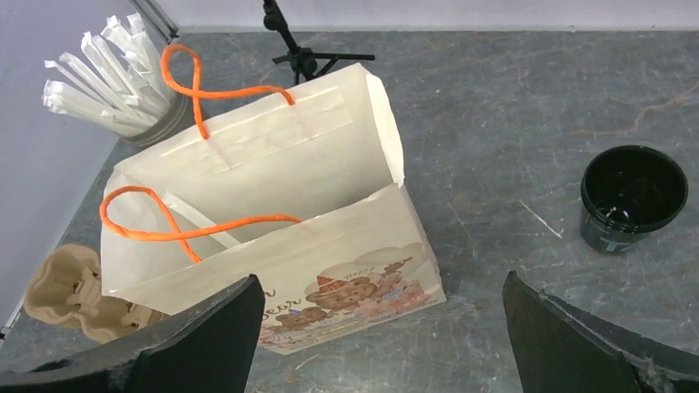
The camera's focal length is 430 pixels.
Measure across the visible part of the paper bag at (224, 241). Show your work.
Actual size ≈ 21.5 cm
Endpoints: (103, 282), (403, 181)
Apparent size = √((403 - 103)² + (282 - 181)²) = 317 px
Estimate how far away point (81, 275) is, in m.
0.60
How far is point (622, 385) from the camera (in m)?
0.07
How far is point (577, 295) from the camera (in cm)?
47.0
